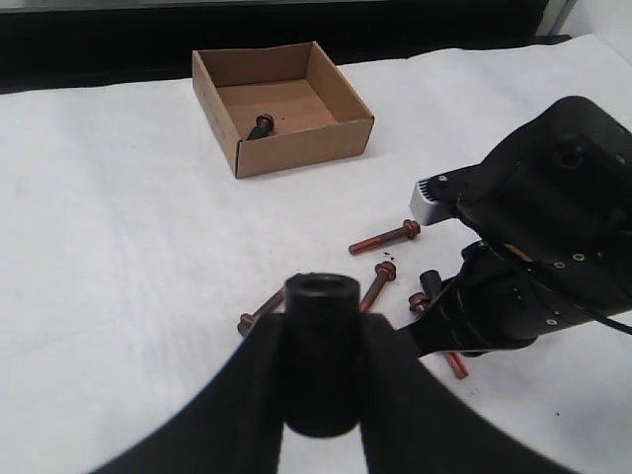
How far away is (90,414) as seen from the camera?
31.8 cm

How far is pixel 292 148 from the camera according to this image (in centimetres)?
47.9

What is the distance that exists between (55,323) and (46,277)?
0.137 feet

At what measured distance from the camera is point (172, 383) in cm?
33.9

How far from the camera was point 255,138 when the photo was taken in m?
0.50

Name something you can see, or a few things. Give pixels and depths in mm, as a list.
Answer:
- sleeve (321, 297): 103 mm

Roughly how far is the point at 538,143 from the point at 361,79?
45.8cm

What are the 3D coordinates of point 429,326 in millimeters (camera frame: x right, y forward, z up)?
(70, 304, -69)

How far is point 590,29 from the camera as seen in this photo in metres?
0.84

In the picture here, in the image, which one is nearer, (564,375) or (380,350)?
(380,350)

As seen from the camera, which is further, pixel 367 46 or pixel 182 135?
pixel 367 46

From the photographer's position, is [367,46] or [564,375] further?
[367,46]

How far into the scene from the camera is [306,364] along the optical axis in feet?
0.34

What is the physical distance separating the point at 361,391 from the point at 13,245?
1.233ft

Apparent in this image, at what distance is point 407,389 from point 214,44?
610mm

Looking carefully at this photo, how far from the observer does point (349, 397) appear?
107 mm

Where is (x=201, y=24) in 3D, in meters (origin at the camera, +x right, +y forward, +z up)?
(-0.139, 0.595, 0.233)

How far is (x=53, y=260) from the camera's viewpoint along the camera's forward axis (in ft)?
1.26
